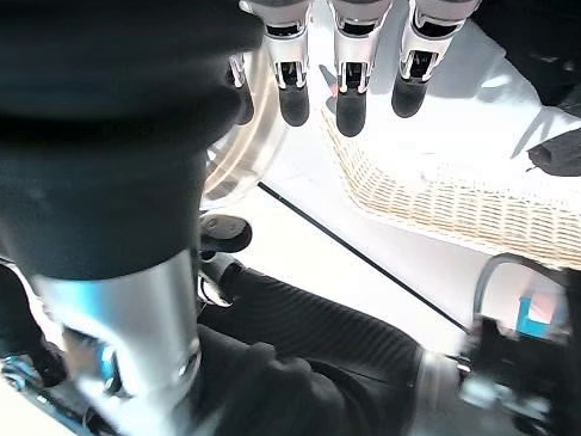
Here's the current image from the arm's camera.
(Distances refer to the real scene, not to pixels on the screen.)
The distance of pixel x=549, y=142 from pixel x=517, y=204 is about 12 centimetres.
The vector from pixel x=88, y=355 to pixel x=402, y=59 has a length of 14 centimetres.
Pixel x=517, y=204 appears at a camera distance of 40 centimetres.
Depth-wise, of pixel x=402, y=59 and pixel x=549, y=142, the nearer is pixel x=402, y=59.
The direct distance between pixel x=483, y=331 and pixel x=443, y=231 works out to 30 centimetres.
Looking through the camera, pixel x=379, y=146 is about 44 centimetres away.
